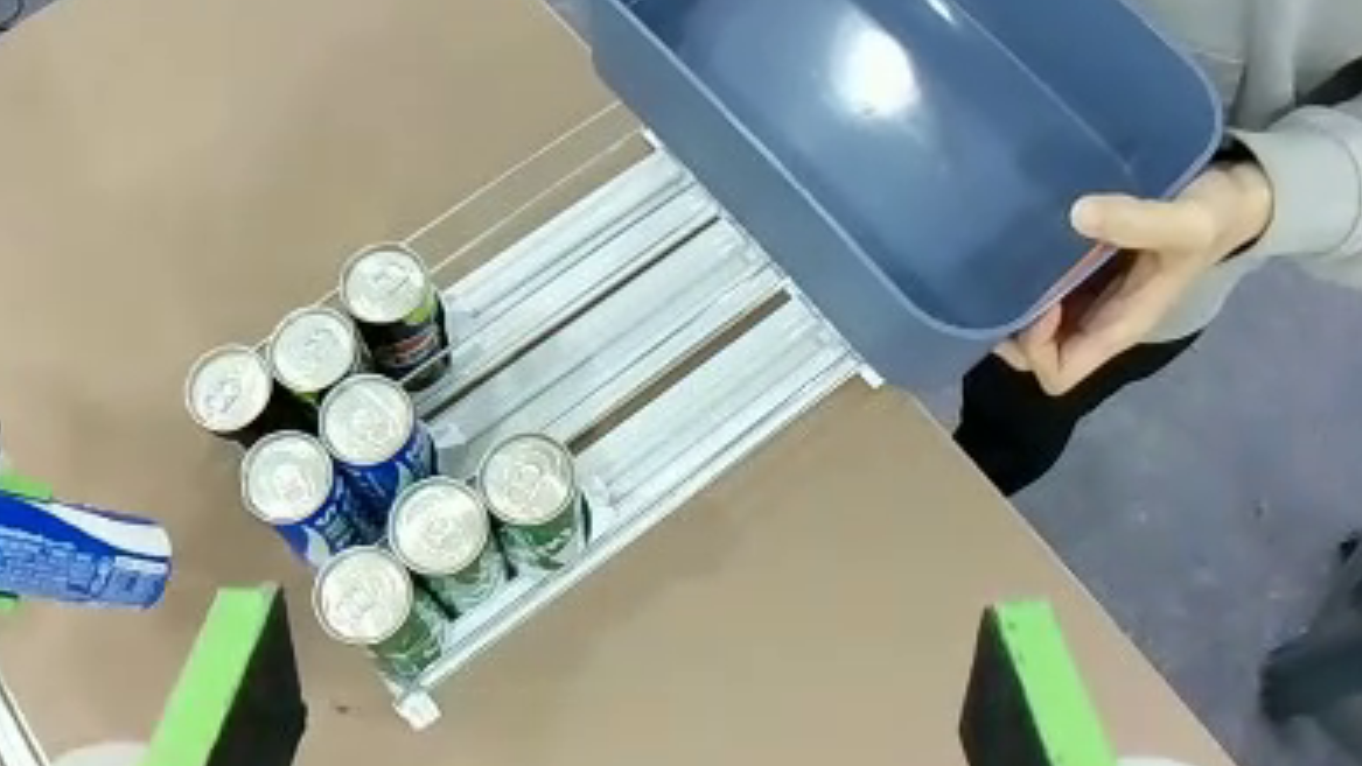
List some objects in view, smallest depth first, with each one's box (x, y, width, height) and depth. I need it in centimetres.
1. green soda can: [315, 546, 130, 136]; 62.0 cm
2. green soda can: [389, 476, 119, 140]; 63.6 cm
3. green soda can: [476, 434, 112, 136]; 64.3 cm
4. black soda can: [186, 343, 129, 105]; 68.8 cm
5. black soda can: [340, 245, 108, 143]; 71.2 cm
6. silver metal rack: [389, 147, 469, 581]; 82.8 cm

